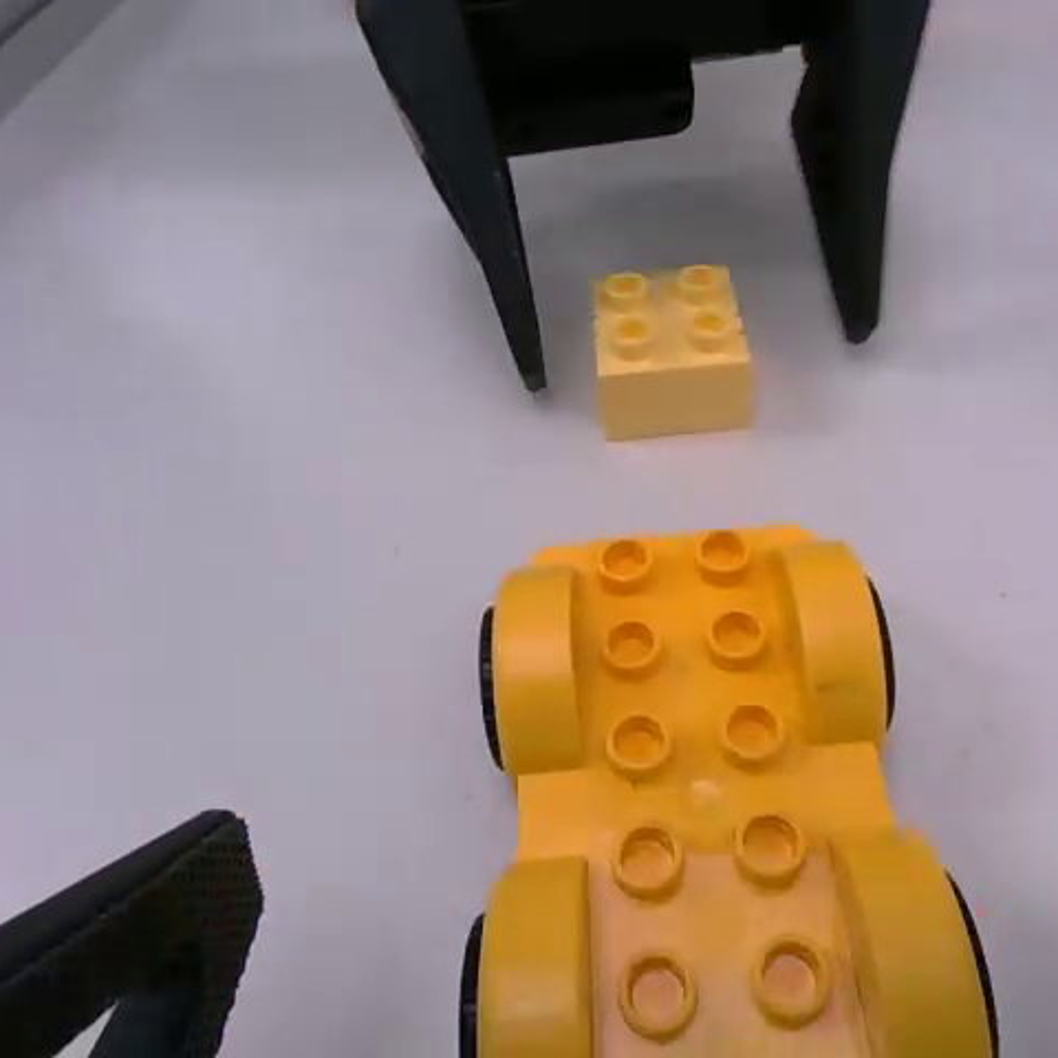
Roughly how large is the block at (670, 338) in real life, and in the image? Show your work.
Real size ≈ 3.9 cm
Edges: (664, 270), (680, 434)
Size in the image = √((680 - 664)² + (434 - 270)²) = 165 px
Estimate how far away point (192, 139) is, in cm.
29.5
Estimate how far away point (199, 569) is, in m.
0.176
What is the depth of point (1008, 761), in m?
0.142
